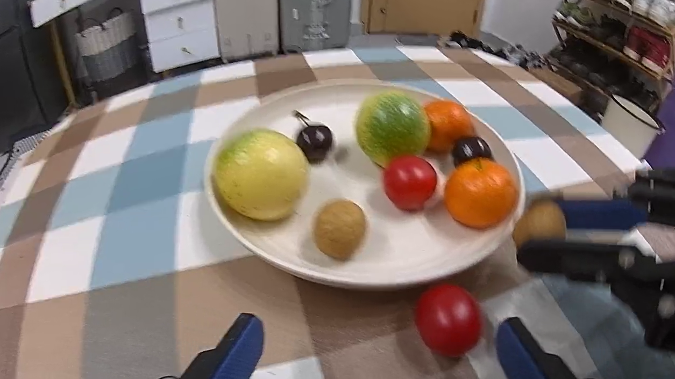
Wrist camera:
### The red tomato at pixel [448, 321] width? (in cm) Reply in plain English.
In reality, the red tomato at pixel [448, 321] is 2.7 cm wide.

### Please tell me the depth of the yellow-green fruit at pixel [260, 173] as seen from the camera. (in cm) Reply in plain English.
The yellow-green fruit at pixel [260, 173] has a depth from the camera of 15.1 cm.

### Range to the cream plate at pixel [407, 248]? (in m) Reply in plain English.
The cream plate at pixel [407, 248] has a depth from the camera of 0.177 m.

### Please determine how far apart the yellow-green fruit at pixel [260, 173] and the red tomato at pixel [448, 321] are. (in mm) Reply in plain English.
The vector from the yellow-green fruit at pixel [260, 173] to the red tomato at pixel [448, 321] has a length of 109 mm.

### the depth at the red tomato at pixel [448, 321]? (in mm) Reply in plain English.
The red tomato at pixel [448, 321] appears at a camera distance of 127 mm.

